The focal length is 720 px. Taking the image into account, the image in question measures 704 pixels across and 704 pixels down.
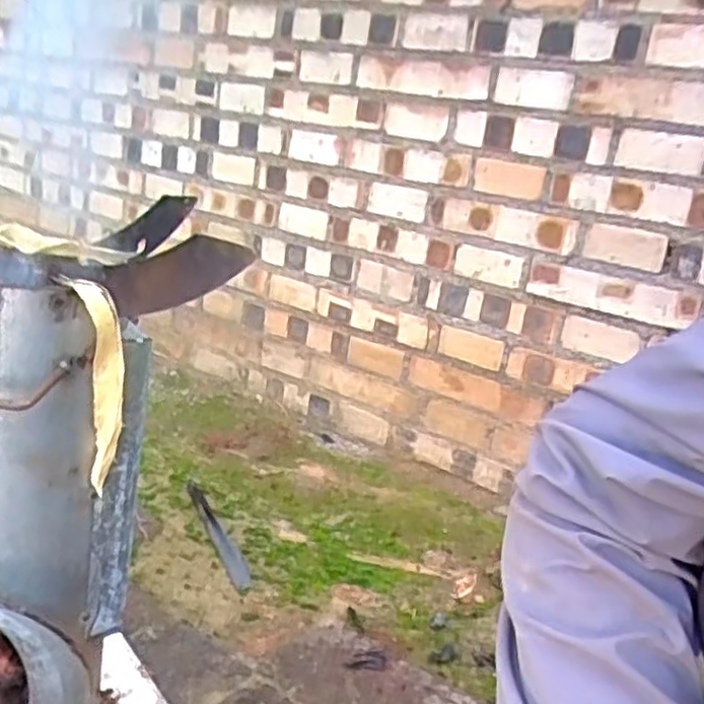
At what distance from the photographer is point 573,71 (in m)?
1.03

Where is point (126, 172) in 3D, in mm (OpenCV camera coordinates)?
(-492, -390, 1569)

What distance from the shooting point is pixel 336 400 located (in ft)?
4.44

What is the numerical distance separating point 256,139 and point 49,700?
3.596 feet

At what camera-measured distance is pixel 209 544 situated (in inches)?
38.03

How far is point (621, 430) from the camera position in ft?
0.97

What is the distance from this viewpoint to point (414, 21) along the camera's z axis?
1071mm

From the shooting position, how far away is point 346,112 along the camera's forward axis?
1.22 meters

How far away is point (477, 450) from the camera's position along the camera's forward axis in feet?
3.96

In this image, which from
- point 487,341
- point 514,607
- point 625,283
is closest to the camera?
point 514,607

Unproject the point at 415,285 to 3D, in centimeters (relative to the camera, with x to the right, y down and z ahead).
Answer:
(10.8, -11.3, 122.5)

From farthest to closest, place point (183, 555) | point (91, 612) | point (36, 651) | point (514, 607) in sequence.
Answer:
point (183, 555) > point (91, 612) > point (36, 651) > point (514, 607)

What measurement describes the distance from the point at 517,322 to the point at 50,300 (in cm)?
85.7

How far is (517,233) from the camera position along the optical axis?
1114 millimetres

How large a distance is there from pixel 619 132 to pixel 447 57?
0.923 feet

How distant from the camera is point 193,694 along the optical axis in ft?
2.31

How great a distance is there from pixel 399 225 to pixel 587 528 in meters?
0.97

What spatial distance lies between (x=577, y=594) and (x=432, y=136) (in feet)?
3.27

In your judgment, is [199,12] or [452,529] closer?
[452,529]

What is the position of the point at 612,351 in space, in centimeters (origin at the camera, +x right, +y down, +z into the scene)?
(38.0, -0.1, 105.3)

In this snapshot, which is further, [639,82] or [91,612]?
[639,82]

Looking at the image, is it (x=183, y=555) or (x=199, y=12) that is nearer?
(x=183, y=555)

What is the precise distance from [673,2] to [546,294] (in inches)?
16.89
